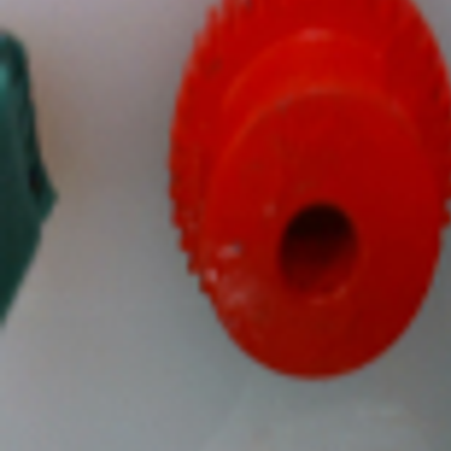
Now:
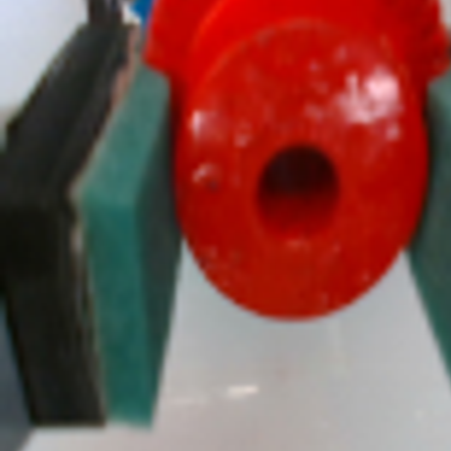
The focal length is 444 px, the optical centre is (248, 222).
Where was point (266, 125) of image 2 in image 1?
moved
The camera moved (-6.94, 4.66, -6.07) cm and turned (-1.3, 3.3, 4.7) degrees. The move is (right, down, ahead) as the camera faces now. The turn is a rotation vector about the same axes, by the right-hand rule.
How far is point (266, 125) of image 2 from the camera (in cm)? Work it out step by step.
Same point in image 1: it moved, so can't triangulate
Estimated depth ~ 8.5 cm
